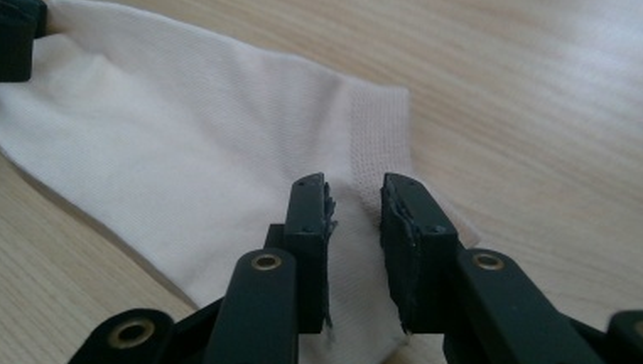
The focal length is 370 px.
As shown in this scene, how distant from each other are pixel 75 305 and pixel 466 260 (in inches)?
4.59

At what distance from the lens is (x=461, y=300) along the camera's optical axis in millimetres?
65

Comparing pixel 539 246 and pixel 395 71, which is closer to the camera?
pixel 539 246

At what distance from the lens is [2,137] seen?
5.05 inches

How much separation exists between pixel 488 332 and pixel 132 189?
0.336 ft

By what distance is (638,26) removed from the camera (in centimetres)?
15.0

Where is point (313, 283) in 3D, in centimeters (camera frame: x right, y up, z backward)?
(-0.2, -2.0, -7.3)

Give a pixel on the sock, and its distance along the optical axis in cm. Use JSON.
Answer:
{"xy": [178, 152], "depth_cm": 12.1}

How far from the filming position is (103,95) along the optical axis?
139 mm

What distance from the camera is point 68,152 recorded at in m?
0.121

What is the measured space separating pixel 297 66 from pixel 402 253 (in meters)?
0.073

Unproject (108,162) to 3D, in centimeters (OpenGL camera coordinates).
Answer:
(-6.8, 0.6, -11.7)

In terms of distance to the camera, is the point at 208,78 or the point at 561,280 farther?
the point at 208,78

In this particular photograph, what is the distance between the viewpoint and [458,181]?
124mm

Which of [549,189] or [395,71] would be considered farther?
[395,71]

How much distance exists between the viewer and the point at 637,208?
0.114m

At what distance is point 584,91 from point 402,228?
0.360 ft

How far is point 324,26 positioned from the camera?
0.547 ft
